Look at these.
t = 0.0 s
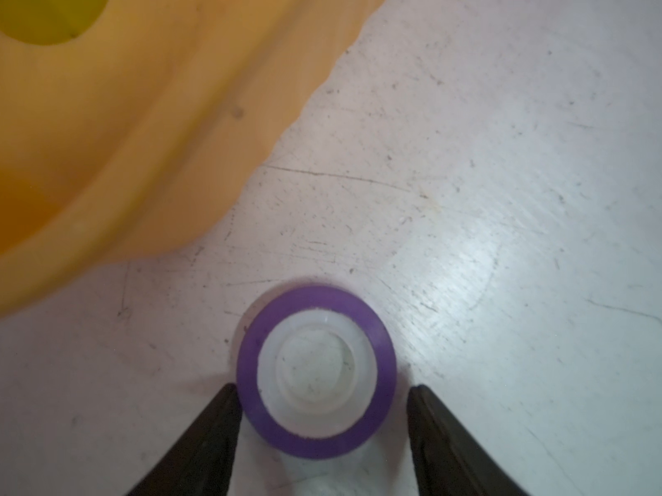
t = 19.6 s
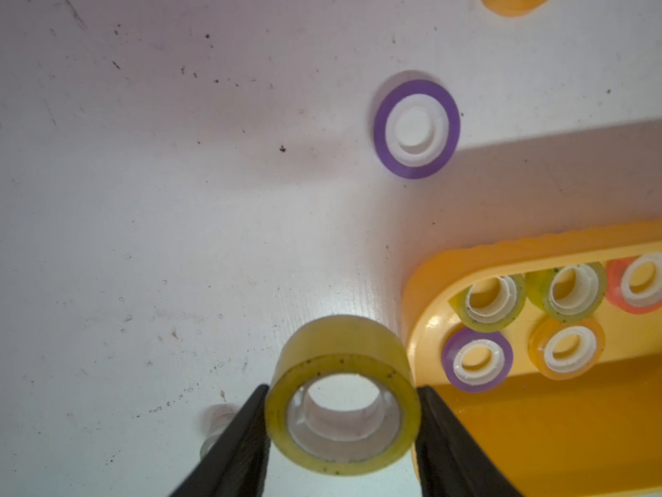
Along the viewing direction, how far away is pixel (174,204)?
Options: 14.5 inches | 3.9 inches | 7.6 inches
7.6 inches
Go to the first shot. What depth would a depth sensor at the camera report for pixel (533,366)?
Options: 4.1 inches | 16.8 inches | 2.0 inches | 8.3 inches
4.1 inches
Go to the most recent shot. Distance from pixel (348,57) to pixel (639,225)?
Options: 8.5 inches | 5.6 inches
8.5 inches
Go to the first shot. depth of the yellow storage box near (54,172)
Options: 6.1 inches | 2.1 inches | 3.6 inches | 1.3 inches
3.6 inches
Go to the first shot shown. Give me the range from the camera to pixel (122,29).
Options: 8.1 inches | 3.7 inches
3.7 inches
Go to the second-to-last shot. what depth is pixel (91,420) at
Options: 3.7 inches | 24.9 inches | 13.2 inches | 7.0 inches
3.7 inches
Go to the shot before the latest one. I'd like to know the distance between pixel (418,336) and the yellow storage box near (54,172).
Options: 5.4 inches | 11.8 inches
5.4 inches
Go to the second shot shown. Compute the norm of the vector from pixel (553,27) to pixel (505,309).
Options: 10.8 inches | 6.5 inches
6.5 inches
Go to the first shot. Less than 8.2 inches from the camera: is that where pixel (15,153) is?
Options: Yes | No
Yes
